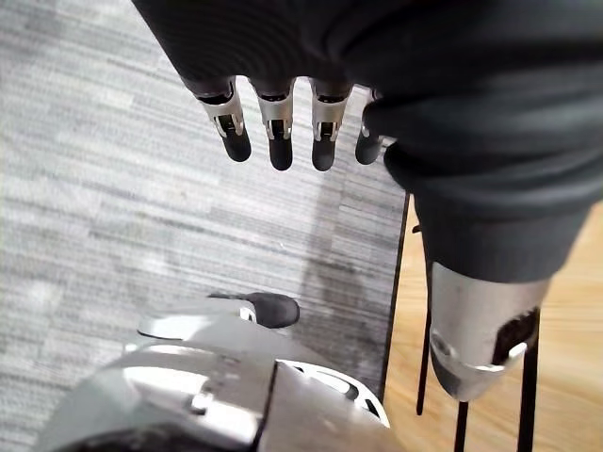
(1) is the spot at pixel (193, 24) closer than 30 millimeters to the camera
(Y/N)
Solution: N
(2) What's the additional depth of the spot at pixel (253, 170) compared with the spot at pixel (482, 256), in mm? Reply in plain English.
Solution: Looks like 607 millimeters.
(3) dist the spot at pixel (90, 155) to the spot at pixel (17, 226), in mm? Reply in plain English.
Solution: Estimated: 192 millimeters.
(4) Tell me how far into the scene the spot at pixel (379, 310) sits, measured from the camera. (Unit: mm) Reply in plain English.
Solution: Close to 690 millimeters.
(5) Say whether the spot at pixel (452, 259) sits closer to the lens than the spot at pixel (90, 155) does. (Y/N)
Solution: Y
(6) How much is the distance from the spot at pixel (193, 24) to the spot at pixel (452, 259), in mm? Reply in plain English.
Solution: Straight line: 87 millimeters.
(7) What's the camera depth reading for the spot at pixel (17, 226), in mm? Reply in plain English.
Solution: 552 millimeters from the camera.
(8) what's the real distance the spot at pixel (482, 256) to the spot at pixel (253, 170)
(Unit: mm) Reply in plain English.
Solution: About 650 millimeters, straight-line.
